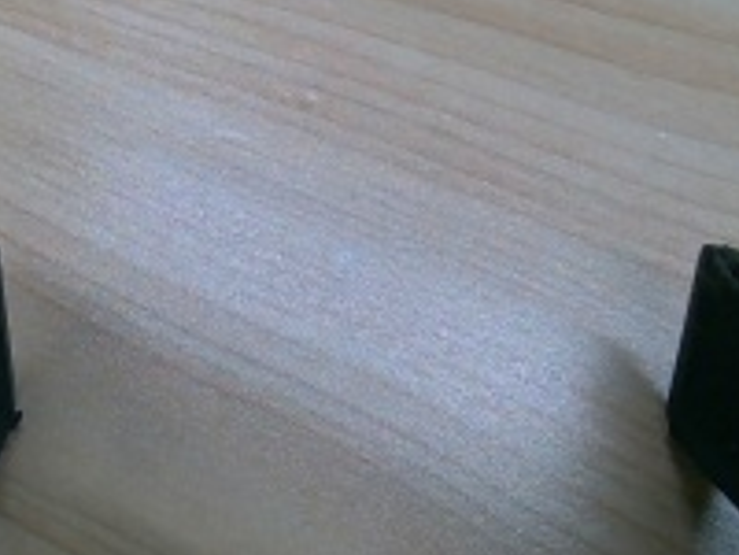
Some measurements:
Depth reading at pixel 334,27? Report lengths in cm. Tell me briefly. It's roughly 12.7 cm from the lens.
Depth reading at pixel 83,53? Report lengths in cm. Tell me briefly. It's roughly 12.1 cm from the lens.
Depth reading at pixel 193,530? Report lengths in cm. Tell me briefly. It's roughly 9.2 cm from the lens.
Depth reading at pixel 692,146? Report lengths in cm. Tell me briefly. It's roughly 12.4 cm from the lens.
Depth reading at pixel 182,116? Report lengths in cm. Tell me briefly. It's roughly 11.7 cm from the lens.
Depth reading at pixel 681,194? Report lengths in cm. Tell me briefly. It's roughly 12.0 cm from the lens.
